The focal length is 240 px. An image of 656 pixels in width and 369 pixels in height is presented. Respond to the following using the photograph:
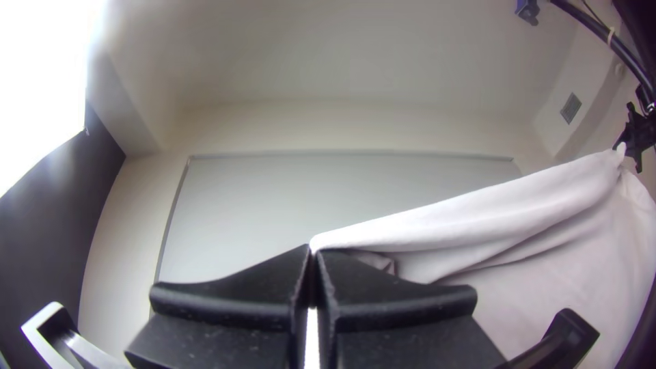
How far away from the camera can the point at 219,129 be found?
1.265m

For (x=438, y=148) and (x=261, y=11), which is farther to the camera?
(x=438, y=148)

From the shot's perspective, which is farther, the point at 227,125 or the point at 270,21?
the point at 227,125

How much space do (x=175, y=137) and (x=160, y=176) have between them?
308 mm

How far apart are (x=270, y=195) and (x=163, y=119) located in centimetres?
85.6

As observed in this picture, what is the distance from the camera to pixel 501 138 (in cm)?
110.0

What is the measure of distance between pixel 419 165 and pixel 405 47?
0.599 metres

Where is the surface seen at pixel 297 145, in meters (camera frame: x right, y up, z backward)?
(-0.067, 0.214, -1.140)

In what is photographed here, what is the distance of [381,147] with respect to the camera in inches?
43.24

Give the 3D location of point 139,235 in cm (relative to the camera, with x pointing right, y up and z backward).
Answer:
(-82.5, -22.3, -90.2)

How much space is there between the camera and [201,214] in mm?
965

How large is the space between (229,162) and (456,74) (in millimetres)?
1322

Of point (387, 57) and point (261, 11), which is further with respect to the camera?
point (387, 57)

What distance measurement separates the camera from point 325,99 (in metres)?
1.292

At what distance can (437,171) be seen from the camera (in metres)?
1.001

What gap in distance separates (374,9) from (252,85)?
0.772m

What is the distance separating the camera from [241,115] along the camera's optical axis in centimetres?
131.7

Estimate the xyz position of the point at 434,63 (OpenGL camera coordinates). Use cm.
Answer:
(65.2, 66.5, -100.2)

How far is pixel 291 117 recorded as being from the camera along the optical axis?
1.261 metres

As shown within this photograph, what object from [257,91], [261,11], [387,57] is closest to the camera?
[261,11]

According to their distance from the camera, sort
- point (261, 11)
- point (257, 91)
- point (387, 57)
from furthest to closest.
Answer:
point (257, 91) → point (387, 57) → point (261, 11)

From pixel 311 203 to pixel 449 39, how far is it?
107.2 cm

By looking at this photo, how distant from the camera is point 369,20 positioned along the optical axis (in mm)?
866
